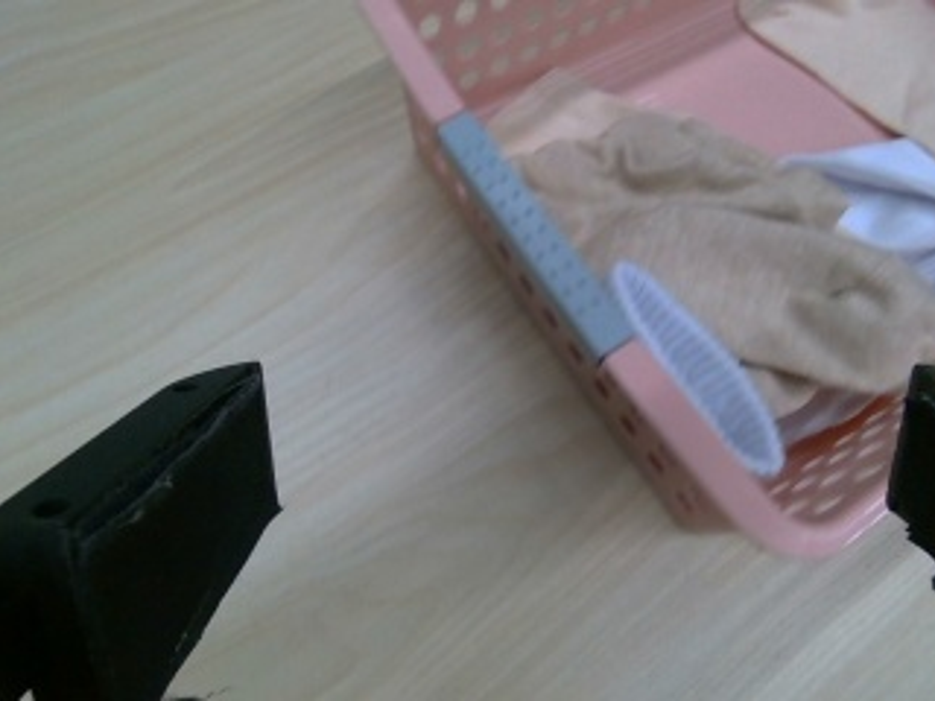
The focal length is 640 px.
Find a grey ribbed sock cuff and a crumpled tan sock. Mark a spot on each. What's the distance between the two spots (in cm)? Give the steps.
Grey ribbed sock cuff: at (699, 366), depth ≈ 17.0 cm
Crumpled tan sock: at (737, 273), depth ≈ 21.1 cm
Offset across the image ≈ 3.9 cm
Depth offset = 21.1 - 17.0 = 4.1 cm
Straight-line distance = √(offset across the image² + depth offset²) = √(3.9² + 4.1²) = 5.7 cm
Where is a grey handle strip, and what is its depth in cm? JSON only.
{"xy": [533, 232], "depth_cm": 16.3}
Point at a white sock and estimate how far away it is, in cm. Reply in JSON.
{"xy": [924, 205], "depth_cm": 24.0}
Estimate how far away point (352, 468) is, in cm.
22.2
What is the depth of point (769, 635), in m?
0.21
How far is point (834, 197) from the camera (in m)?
0.22
